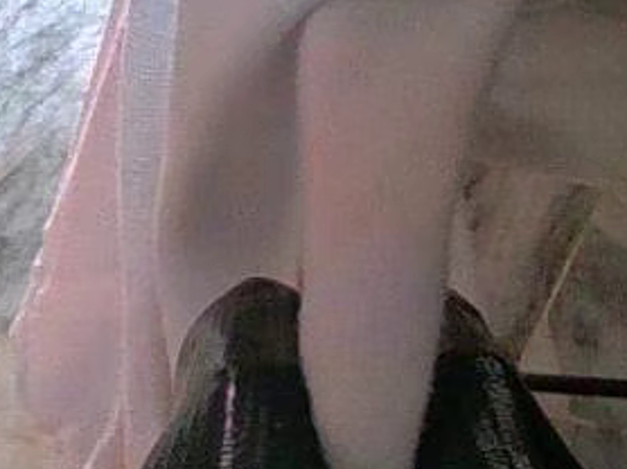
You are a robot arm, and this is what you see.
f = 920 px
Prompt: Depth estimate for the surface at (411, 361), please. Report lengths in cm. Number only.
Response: 6.7

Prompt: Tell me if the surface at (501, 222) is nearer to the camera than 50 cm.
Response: no

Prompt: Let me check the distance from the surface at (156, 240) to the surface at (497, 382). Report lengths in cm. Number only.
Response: 4.7

